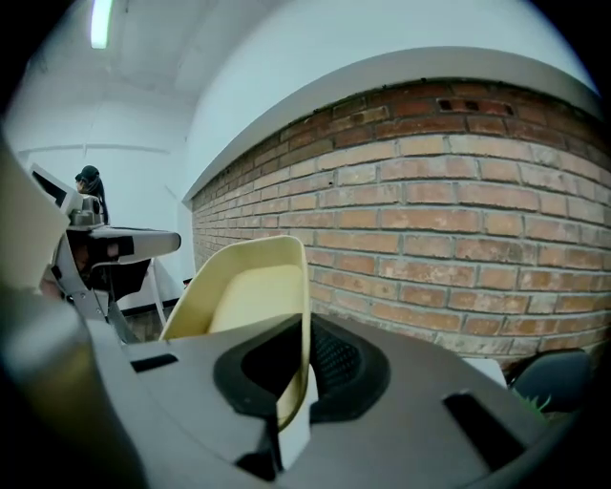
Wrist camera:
Is the spot at (284, 329) or the spot at (219, 120) the nearer one?
=> The spot at (284, 329).
Depth to the spot at (205, 281), please. In centimetres, please.
=> Roughly 14.6 cm.
camera to the spot at (270, 162) distance pls
In centimetres, please.
=> Roughly 54.8 cm.
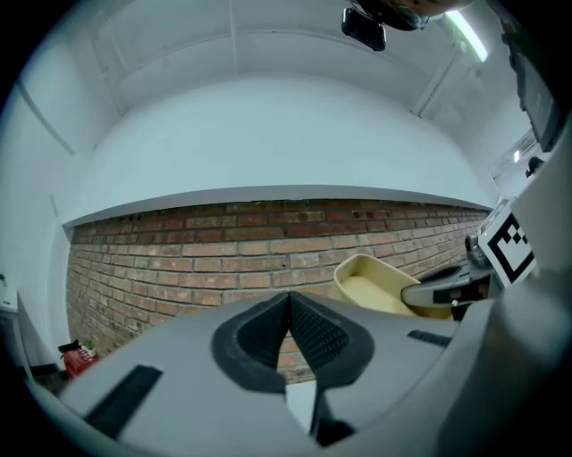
Is the spot at (388, 268) or the spot at (227, 282) the nearer one?
=> The spot at (388, 268).
Depth to the spot at (221, 187), please. In centimetres, please.
=> Roughly 39.1 cm.
camera to the spot at (329, 122) distance pls
In centimetres, please.
=> Roughly 56.1 cm.
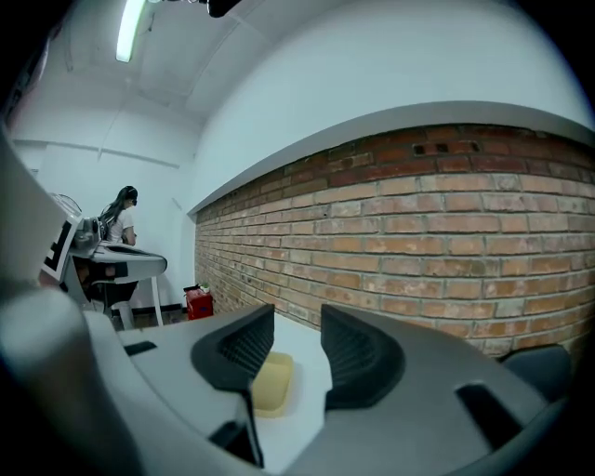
Is the spot at (327, 225) or the spot at (257, 130) the nearer one?
=> The spot at (327, 225).
Depth to the spot at (311, 169), please. In centimetres, please.
=> Roughly 54.5 cm.
camera to the spot at (346, 132) distance pls
In centimetres, please.
=> Roughly 35.8 cm.
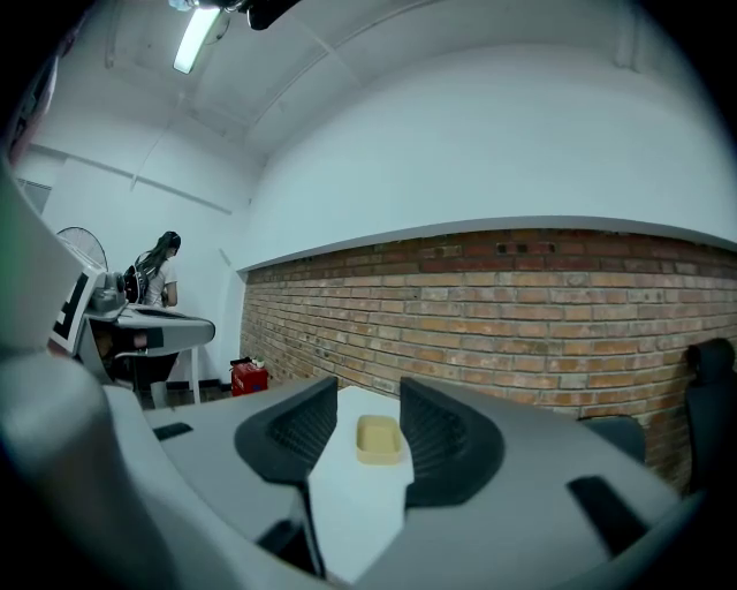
Is the spot at (295, 264) or the spot at (495, 258) the nearer one?
=> The spot at (495, 258).
Depth to the spot at (525, 337), please. In centimetres, please.
=> Roughly 45.0 cm.
camera to the spot at (419, 179) distance pls
In centimetres, please.
=> Roughly 59.7 cm.
